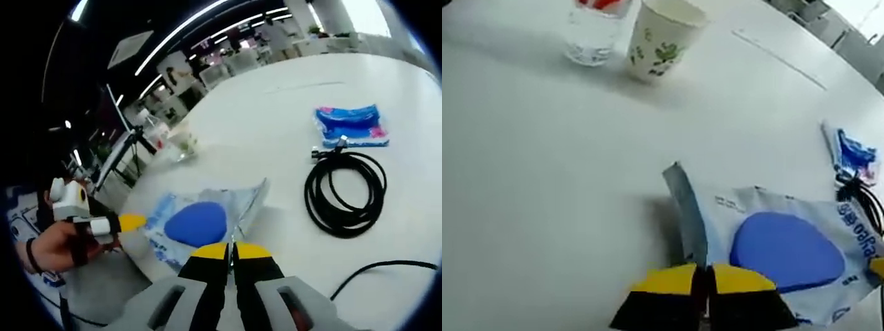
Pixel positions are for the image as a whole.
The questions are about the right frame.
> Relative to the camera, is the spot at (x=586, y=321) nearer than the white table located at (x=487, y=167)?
yep
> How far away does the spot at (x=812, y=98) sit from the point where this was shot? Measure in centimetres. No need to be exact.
about 44 cm
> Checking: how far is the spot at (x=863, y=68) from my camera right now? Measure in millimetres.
about 1401 mm
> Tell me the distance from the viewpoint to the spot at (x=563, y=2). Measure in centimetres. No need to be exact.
about 30 cm
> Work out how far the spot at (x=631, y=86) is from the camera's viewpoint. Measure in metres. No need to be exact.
about 0.26 m
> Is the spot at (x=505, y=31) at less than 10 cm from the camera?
nope
